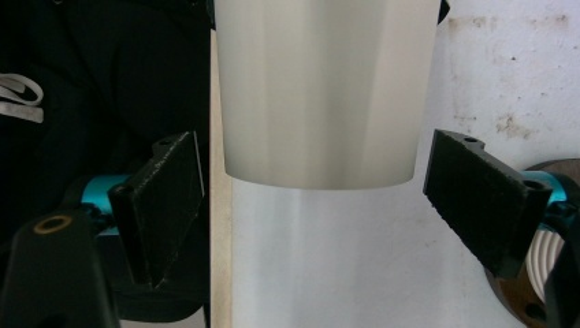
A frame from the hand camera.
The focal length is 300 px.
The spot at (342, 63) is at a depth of 7.0 cm.
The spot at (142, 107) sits 32.1 cm from the camera.
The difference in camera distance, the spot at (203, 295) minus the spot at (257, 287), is 15.1 cm.
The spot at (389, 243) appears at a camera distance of 18.2 cm.
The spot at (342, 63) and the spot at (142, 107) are 30.7 cm apart.
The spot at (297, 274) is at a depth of 18.3 cm.
